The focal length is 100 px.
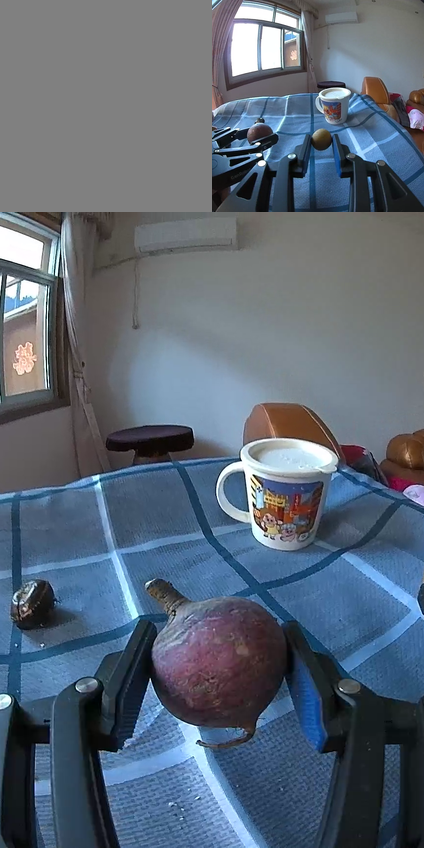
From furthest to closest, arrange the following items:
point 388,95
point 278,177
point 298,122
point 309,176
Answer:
1. point 388,95
2. point 298,122
3. point 309,176
4. point 278,177

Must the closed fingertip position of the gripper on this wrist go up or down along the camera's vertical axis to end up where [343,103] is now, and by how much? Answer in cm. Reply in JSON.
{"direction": "up", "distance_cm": 5.0}

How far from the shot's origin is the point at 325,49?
2274 millimetres

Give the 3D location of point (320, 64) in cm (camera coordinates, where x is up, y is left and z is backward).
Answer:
(110.9, -5.3, -249.7)

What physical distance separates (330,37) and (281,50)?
4.165 ft

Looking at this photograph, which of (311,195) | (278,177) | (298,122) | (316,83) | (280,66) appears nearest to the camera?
(278,177)

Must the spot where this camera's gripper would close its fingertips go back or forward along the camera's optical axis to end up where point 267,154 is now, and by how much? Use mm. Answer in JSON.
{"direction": "forward", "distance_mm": 63}

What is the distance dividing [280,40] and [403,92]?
9.547 ft

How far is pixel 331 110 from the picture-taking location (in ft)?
0.943

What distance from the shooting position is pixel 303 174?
0.212 ft

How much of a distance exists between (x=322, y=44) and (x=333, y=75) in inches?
35.72

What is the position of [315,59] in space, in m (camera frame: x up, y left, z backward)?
(1.252, 0.078, -2.500)

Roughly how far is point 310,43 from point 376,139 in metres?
2.514

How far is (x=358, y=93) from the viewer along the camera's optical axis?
2297 mm

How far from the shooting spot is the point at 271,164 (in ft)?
0.221

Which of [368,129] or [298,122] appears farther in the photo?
[298,122]

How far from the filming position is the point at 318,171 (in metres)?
0.154

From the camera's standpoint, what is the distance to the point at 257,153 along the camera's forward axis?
9.8cm

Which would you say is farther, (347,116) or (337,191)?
(347,116)

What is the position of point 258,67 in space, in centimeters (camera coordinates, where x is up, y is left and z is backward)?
(64.7, 97.7, -133.0)

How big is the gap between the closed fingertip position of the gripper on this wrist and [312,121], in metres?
0.210

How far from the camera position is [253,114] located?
36.4 cm

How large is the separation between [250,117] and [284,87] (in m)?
1.584

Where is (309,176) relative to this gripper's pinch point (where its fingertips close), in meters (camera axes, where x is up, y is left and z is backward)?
(-0.080, 0.020, -0.018)

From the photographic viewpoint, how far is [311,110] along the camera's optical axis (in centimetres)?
38.1

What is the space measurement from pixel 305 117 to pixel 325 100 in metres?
0.117
